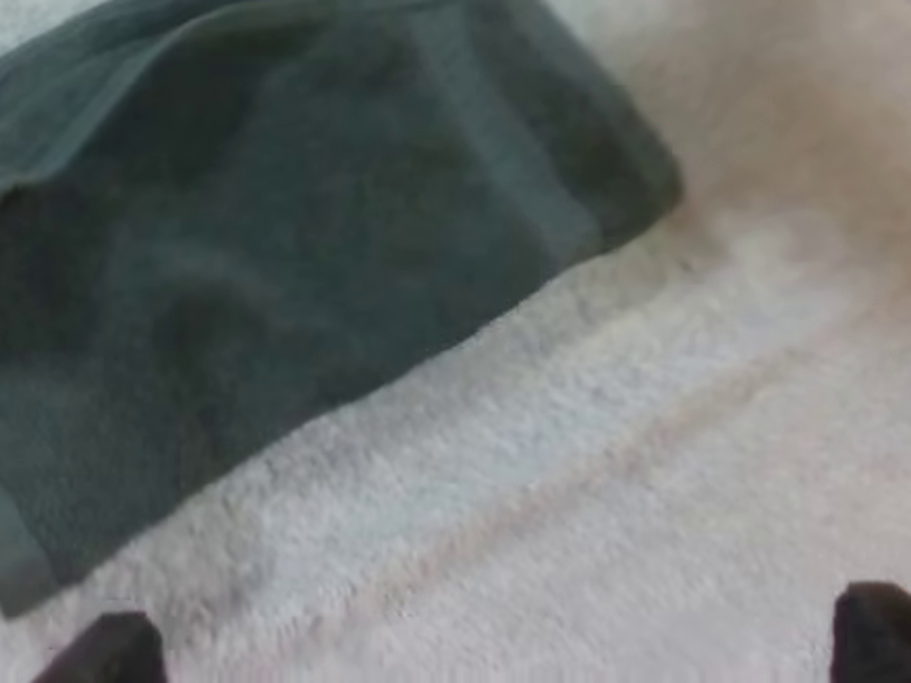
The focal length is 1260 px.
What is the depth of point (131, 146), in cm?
33.9
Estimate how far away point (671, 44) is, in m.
0.488
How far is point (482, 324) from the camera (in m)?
0.374
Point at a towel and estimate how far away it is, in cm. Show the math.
Position in the image: (231, 227)
Endpoints: (87, 13), (331, 408)
Size in the image = sqrt((331 - 87)^2 + (408 - 13)^2) = 464 px
Physical size: about 12.7 cm
Distance = focal length * physical size / size in the image = 1260 * 12.7 / 464 = 34.5 cm
